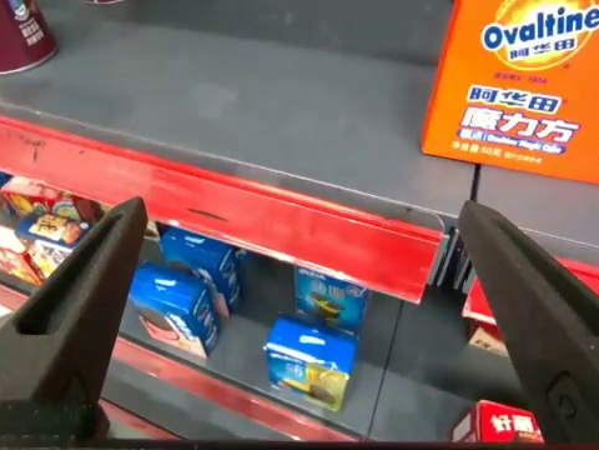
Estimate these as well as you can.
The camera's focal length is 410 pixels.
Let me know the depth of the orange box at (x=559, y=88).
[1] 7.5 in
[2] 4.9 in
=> [1] 7.5 in
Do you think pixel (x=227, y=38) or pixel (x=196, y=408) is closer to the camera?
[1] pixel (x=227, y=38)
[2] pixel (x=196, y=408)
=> [1] pixel (x=227, y=38)
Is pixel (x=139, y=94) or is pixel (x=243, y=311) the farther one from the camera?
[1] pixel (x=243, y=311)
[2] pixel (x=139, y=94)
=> [1] pixel (x=243, y=311)
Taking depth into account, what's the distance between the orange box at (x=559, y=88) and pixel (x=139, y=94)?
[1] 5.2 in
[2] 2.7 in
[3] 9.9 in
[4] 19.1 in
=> [3] 9.9 in
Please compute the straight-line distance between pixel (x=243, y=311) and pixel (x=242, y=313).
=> 0.1 in
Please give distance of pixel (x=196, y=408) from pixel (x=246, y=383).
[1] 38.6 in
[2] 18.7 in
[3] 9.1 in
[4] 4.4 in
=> [3] 9.1 in
